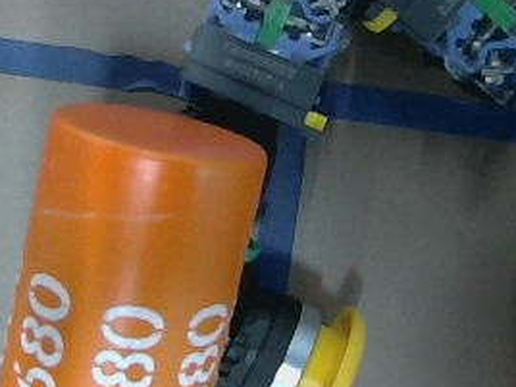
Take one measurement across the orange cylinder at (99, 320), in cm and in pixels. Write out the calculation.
Actual size ≈ 4.4 cm
Edges: (15, 301), (221, 348)
Size in pixels = √((221 − 15)² + (348 − 301)²) = 211 px
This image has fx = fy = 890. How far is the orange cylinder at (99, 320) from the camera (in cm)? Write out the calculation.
Distance = focal length × actual size / size in pixels = 890 × 4.4 / 211 = 18.6 cm
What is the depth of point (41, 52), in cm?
24.7
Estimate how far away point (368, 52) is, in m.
0.241
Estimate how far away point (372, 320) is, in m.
0.249
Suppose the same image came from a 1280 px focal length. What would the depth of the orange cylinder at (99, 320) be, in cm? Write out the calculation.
Distance = focal length × actual size / size in pixels = 1280 × 4.4 / 211 = 26.7 cm
